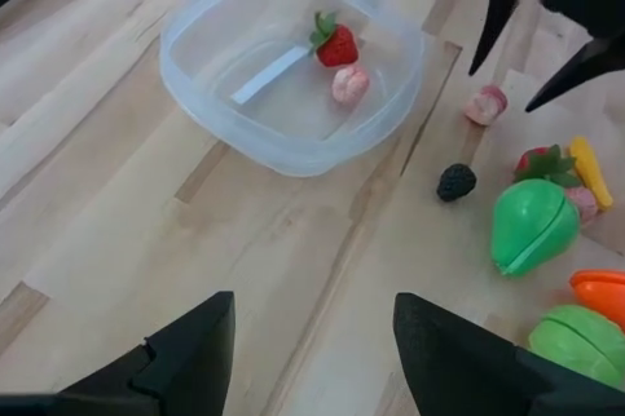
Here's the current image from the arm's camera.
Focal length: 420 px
Which lies at the greater depth: the blackberry or the green ball seen at [577, 337]? Tell me briefly.
The blackberry lies farther out.
With the gripper opened to 4 centimetres, will the blackberry fit between the fingers?
yes
What's the length of the vector from the strawberry seen at [333, 39] to the green ball seen at [577, 337]? Tell me briefly.
It's about 25.9 centimetres.
